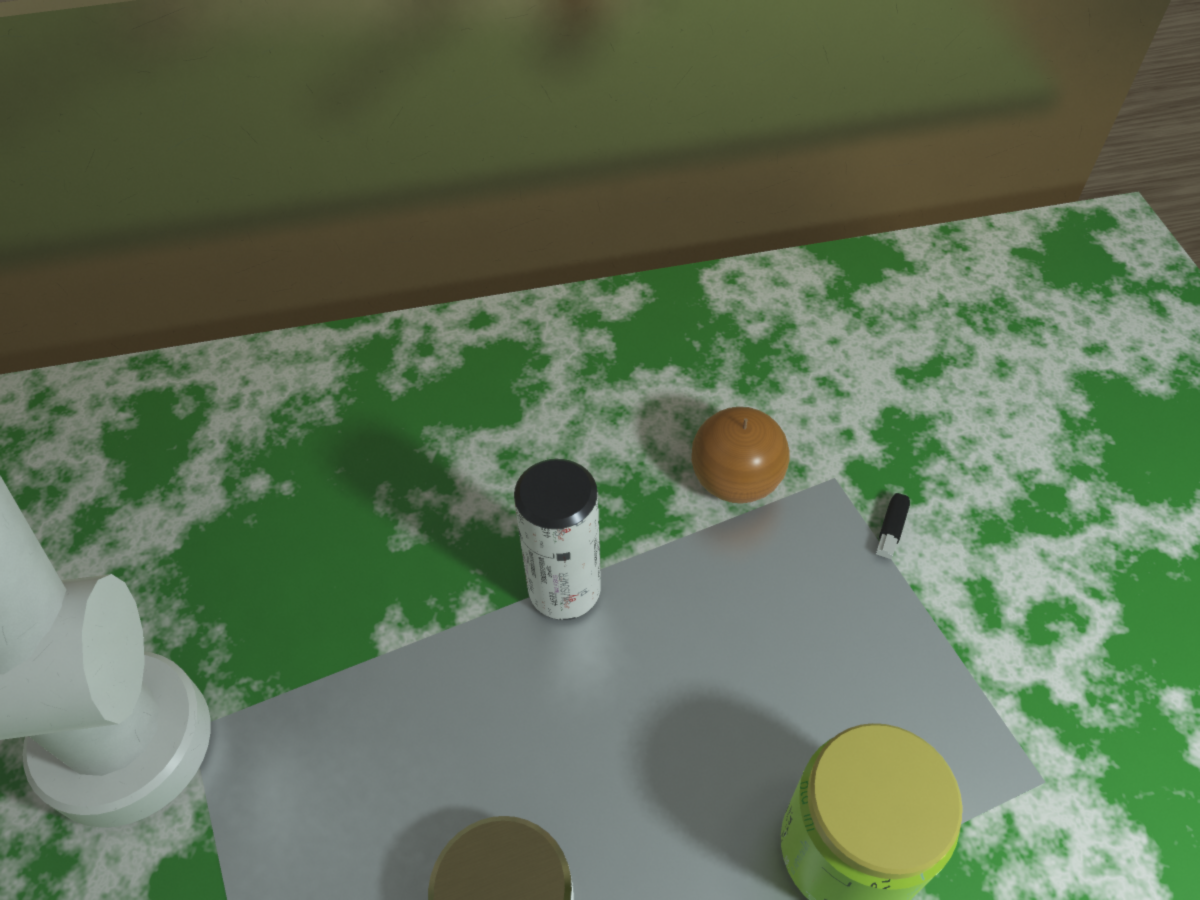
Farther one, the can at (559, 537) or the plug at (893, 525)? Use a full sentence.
Between the can at (559, 537) and the plug at (893, 525), the greater distance from the camera belongs to the plug.
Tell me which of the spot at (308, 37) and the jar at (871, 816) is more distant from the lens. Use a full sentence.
When the spot at (308, 37) and the jar at (871, 816) are compared by camera distance, the farther is the spot at (308, 37).
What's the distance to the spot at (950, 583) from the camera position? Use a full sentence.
The depth at the spot at (950, 583) is 0.753 m.
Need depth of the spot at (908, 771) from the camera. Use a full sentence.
From the viewpoint of this photo, the spot at (908, 771) is 0.564 m away.
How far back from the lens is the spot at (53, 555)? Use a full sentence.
Looking through the camera, the spot at (53, 555) is about 0.779 m away.
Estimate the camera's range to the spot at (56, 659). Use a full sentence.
The spot at (56, 659) sits 0.539 m from the camera.
